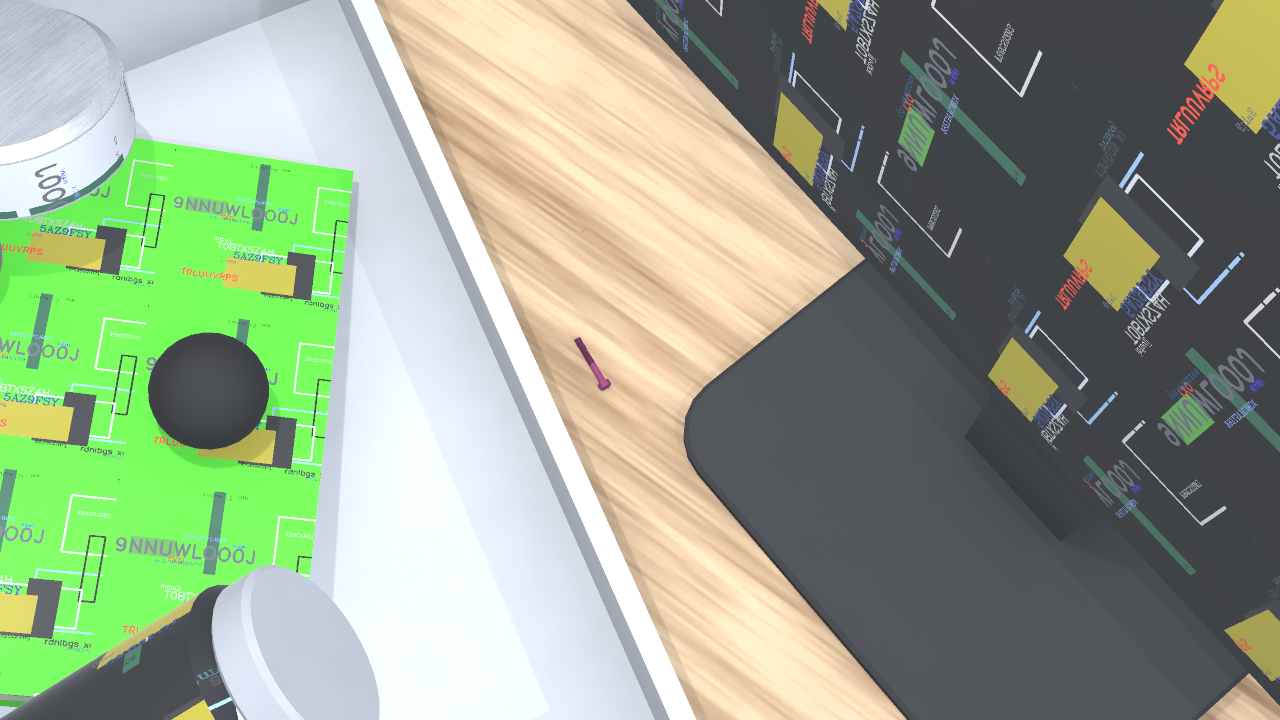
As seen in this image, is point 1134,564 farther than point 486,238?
No

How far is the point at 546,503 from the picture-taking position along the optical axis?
2.186 ft

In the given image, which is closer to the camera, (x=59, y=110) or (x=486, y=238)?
(x=59, y=110)

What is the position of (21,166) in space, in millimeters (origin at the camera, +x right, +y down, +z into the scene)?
(-212, -66, 572)

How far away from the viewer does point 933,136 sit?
1.586 feet

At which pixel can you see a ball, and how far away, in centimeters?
[208,391], 59.0 centimeters

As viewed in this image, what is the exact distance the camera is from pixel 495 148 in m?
0.717

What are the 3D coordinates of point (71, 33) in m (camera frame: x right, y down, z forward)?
(-0.206, -0.118, 0.606)

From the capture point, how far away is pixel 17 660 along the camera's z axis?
570 mm

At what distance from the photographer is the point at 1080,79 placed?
1.299 ft

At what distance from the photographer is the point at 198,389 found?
0.589 meters

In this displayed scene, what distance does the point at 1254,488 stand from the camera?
460mm

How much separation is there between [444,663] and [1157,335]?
0.318 meters

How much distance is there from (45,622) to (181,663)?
0.369 ft

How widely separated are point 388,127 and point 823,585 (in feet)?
0.881

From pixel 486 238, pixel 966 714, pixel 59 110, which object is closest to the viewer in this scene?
pixel 59 110

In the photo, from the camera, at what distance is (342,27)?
0.733 metres
